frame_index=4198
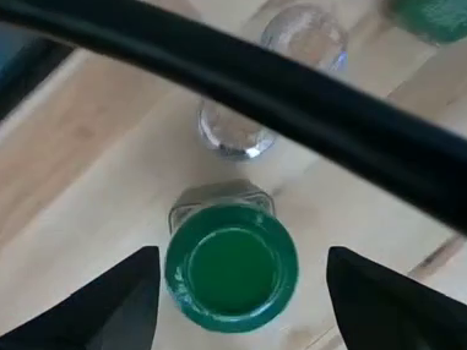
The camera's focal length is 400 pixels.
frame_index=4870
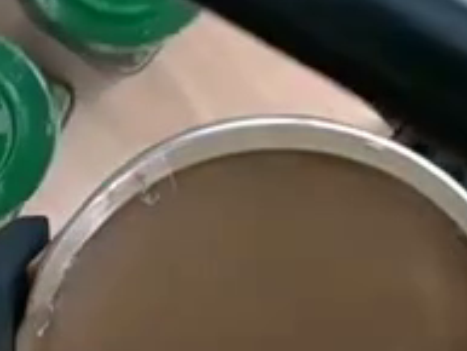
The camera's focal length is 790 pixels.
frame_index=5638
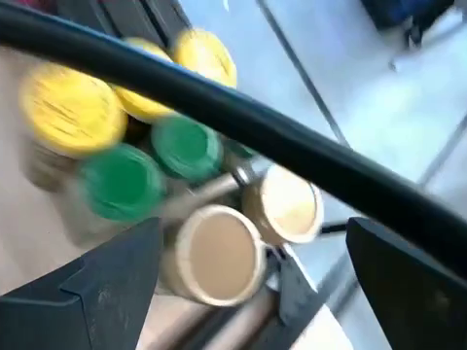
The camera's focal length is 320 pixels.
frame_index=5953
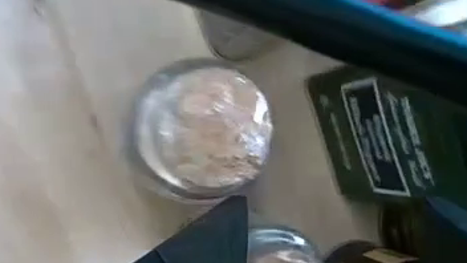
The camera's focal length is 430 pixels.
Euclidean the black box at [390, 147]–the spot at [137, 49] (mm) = 121
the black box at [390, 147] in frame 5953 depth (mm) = 142
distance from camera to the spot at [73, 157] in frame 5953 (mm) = 196
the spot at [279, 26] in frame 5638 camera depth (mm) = 1970
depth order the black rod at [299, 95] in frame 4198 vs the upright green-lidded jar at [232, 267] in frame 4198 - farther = upright green-lidded jar
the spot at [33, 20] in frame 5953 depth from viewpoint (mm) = 193
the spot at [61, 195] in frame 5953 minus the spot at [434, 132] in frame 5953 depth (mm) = 73
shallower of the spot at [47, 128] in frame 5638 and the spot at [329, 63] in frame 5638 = spot at [47, 128] in frame 5638
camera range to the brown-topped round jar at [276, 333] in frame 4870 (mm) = 89
